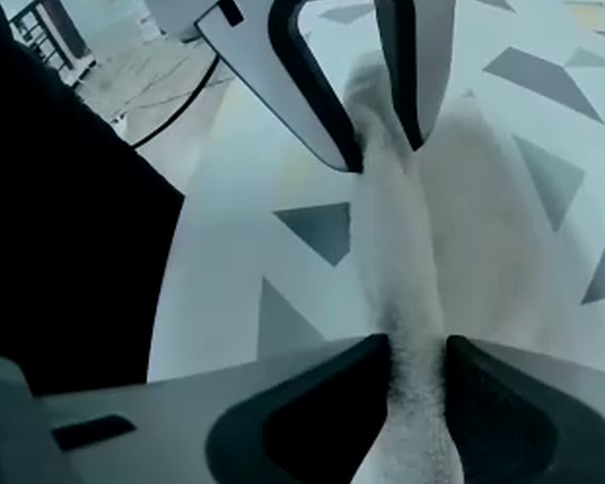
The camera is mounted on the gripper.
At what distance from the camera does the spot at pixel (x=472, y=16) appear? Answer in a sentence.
From the lens, the spot at pixel (x=472, y=16) is about 24.1 cm away.
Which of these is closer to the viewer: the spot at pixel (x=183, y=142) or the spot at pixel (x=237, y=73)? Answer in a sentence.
Measured from the camera, the closer of the spot at pixel (x=183, y=142) and the spot at pixel (x=237, y=73) is the spot at pixel (x=237, y=73).
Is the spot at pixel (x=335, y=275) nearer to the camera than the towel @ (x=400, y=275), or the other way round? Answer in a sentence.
In the depth comparison of the towel @ (x=400, y=275) and the spot at pixel (x=335, y=275), the closer one is the towel @ (x=400, y=275).
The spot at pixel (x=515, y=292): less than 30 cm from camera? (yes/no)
yes
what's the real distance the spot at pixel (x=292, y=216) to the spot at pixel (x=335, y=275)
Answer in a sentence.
The estimated distance from the spot at pixel (x=335, y=275) to the spot at pixel (x=292, y=216) is 5.0 cm.
